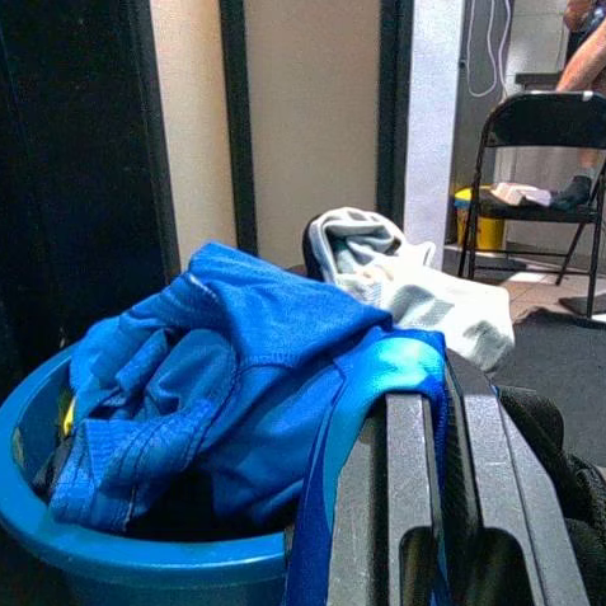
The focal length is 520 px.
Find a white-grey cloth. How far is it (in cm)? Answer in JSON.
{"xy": [412, 285], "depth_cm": 34.8}
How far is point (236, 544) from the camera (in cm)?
22.8
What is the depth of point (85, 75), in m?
0.390
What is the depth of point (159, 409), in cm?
29.2
